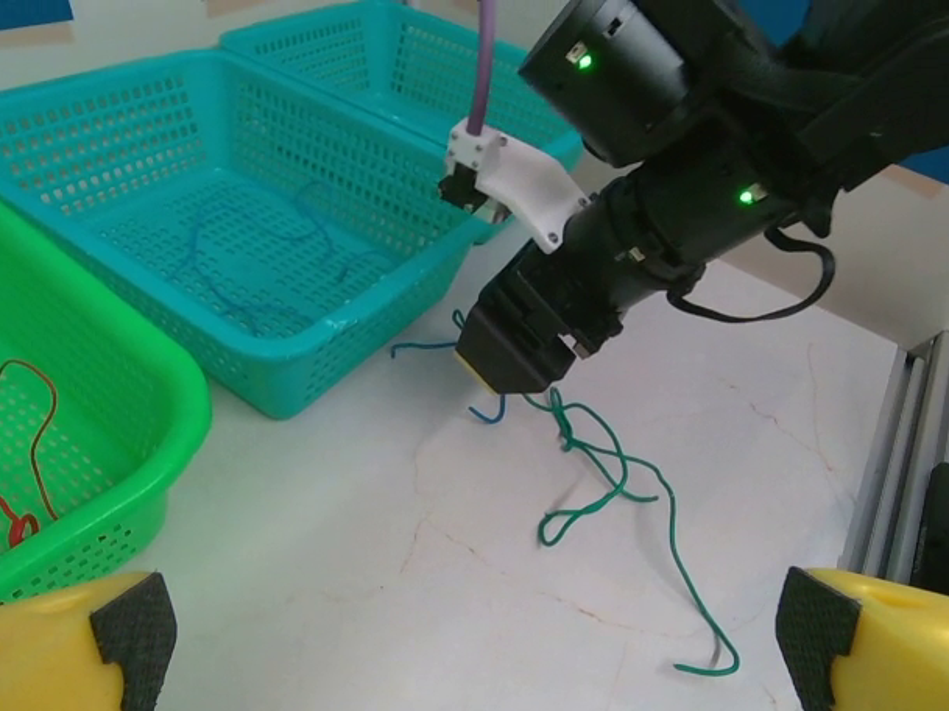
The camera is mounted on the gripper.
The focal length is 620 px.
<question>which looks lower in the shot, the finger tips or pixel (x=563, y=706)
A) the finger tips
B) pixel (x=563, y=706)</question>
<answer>B)</answer>
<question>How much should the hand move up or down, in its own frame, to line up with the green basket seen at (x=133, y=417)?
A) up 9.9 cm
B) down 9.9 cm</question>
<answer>B)</answer>
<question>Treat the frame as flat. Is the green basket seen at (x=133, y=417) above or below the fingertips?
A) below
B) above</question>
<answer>B)</answer>
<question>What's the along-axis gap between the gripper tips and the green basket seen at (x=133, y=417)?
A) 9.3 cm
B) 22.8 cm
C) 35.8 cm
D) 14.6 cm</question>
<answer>B)</answer>
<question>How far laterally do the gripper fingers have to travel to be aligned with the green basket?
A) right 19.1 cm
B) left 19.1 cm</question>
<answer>B)</answer>
